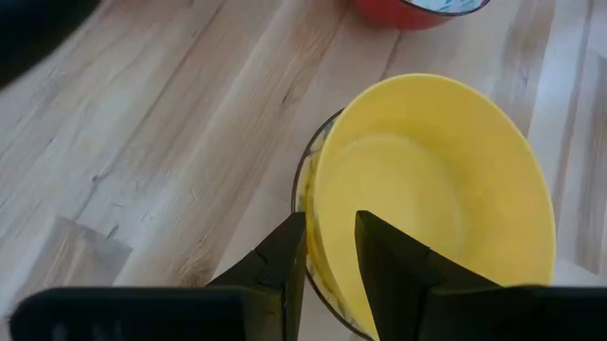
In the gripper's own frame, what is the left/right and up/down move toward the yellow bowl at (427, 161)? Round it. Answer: 6 cm to the right, 0 cm up
